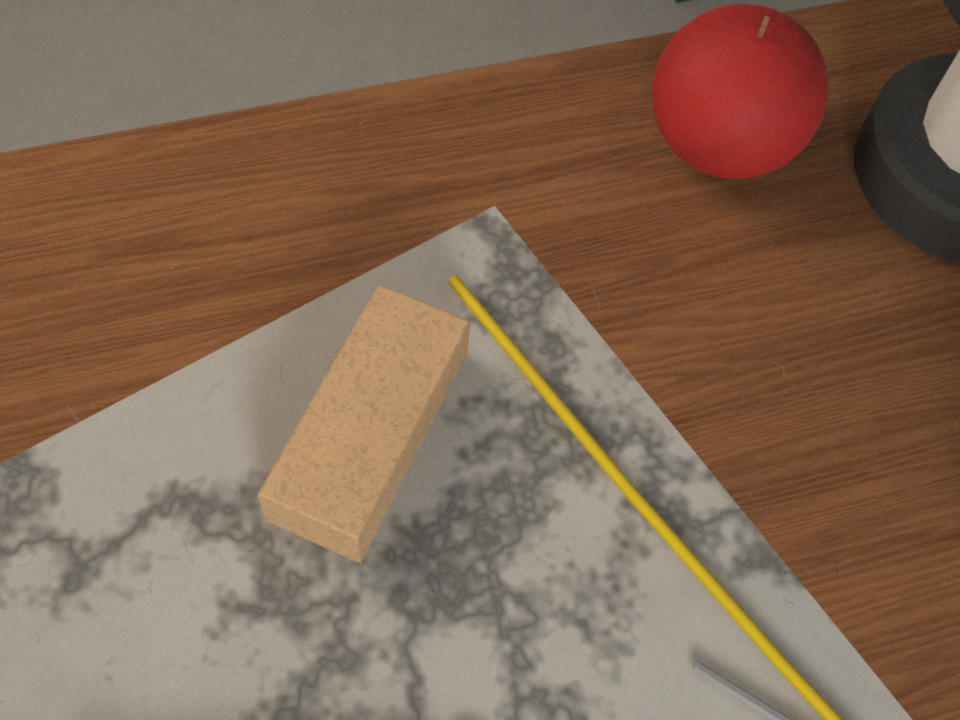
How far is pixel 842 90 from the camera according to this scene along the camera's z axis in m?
0.596

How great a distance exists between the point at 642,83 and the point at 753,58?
94 millimetres

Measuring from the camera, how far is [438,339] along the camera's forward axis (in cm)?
47.7

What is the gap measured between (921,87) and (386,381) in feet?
0.982

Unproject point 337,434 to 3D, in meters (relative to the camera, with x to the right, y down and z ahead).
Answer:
(-0.056, 0.029, 0.454)

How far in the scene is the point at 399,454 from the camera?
0.452 metres

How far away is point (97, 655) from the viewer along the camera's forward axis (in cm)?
43.7

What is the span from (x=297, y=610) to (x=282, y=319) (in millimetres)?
132

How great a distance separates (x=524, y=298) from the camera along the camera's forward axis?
524 millimetres

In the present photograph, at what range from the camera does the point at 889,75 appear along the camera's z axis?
0.603 metres

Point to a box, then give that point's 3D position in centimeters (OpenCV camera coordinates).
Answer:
(365,423), at (-4.5, 2.5, 45.7)

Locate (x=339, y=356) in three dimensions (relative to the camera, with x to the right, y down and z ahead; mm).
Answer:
(-57, -1, 471)

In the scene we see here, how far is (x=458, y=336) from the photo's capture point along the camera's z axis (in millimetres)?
478

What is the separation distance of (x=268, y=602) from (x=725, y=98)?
0.949ft

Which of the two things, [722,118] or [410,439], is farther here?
[722,118]

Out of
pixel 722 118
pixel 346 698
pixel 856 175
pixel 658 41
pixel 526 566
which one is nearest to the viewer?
pixel 346 698

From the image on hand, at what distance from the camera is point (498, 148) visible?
56.5cm

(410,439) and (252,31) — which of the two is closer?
(410,439)
